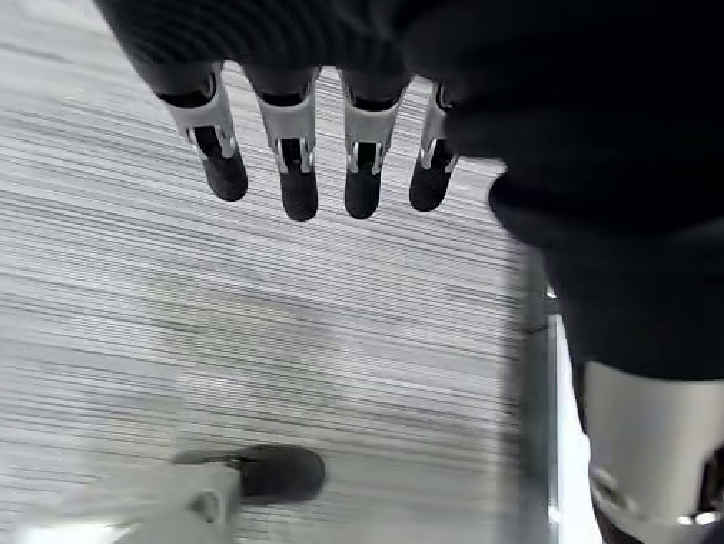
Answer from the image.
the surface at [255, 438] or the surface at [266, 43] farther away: the surface at [255, 438]
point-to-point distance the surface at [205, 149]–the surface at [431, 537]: 552 millimeters
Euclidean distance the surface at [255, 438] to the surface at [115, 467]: 154 millimeters
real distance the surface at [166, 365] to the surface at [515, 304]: 469 millimeters
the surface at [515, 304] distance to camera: 641 millimeters
